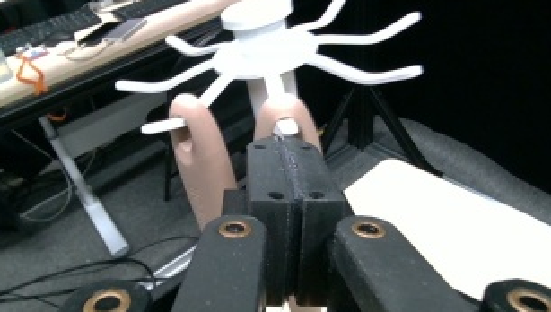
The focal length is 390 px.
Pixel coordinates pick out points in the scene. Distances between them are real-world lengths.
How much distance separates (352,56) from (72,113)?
1163mm

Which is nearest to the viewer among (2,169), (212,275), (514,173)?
(212,275)

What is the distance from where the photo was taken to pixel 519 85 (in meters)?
1.270

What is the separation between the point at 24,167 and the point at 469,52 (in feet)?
6.564

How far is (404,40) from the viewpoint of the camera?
59.35 inches

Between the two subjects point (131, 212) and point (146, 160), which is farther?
point (146, 160)

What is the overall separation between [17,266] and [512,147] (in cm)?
191.5

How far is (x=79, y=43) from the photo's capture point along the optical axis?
115.2cm

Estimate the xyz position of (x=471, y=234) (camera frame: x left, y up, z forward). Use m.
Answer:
(-0.285, -0.115, 0.582)

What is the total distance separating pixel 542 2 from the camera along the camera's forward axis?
3.648ft

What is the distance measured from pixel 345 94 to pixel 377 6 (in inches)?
14.76

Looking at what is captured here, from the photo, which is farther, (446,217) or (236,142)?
(236,142)

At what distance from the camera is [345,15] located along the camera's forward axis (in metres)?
1.462

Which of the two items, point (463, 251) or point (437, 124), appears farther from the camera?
point (437, 124)

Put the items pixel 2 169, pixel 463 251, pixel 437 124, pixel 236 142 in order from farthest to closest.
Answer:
pixel 2 169
pixel 437 124
pixel 236 142
pixel 463 251

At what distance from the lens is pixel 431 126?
5.324 feet

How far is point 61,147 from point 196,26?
0.743m

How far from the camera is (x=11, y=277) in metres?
1.431

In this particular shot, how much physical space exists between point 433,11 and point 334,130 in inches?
21.81

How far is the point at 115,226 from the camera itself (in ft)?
5.046

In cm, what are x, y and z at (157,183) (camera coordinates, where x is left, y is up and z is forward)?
(55.5, -13.0, 178.7)

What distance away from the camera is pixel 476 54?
1.324 m

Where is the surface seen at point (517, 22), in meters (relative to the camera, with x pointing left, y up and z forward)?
(-0.702, 0.388, 1.184)
